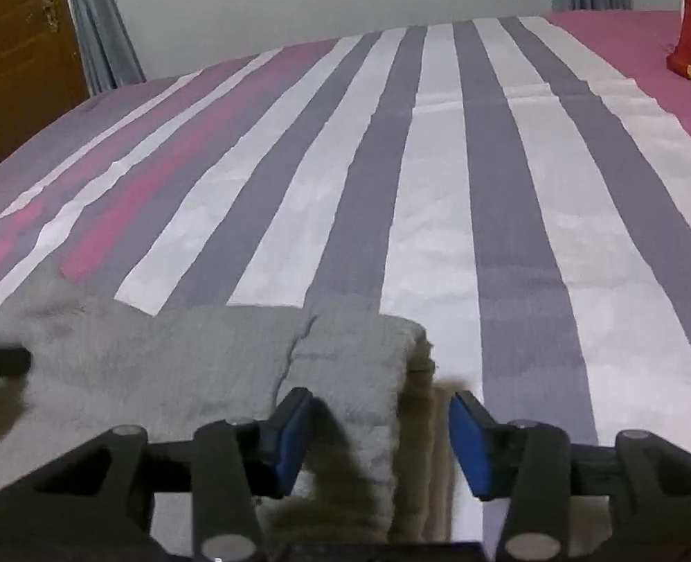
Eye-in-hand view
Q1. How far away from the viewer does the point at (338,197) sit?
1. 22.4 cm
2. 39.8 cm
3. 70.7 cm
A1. 2

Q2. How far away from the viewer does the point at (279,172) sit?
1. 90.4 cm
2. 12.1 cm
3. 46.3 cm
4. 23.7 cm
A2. 3

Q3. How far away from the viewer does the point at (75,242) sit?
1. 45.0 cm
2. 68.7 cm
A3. 1

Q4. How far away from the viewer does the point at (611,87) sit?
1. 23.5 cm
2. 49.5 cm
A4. 2

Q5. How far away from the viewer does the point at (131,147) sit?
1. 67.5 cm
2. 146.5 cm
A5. 1

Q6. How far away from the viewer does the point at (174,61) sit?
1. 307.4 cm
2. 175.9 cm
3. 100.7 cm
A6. 2

